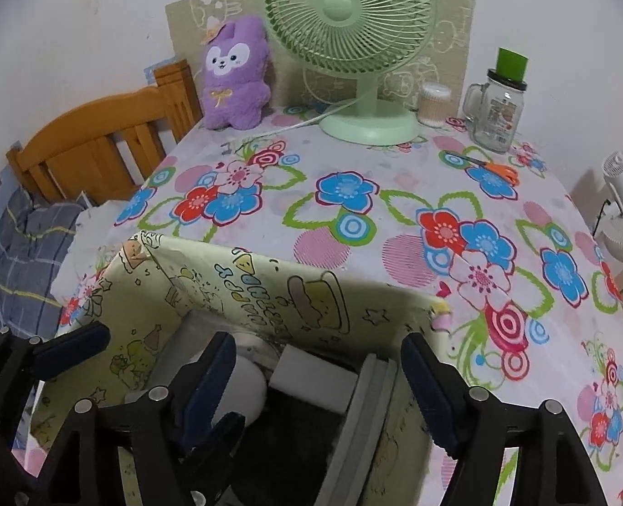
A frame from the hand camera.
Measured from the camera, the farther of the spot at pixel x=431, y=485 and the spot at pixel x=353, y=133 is the spot at pixel x=353, y=133.
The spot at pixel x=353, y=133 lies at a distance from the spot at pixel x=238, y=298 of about 13 in.
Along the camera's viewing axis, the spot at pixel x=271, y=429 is 6 in out.
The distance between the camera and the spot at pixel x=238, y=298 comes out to 7 in.
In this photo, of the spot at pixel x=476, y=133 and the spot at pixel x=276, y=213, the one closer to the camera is the spot at pixel x=276, y=213.
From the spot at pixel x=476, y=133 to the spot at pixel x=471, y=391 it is 19 in.
